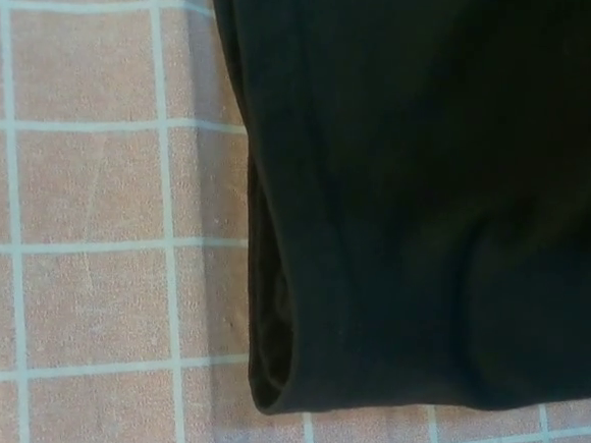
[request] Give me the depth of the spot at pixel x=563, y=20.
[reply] 351 millimetres
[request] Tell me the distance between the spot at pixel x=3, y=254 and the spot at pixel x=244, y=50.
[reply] 104 millimetres
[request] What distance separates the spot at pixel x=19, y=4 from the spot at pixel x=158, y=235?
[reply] 86 millimetres
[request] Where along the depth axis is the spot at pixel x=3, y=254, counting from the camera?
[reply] 294 millimetres
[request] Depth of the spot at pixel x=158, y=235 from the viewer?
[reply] 303 millimetres
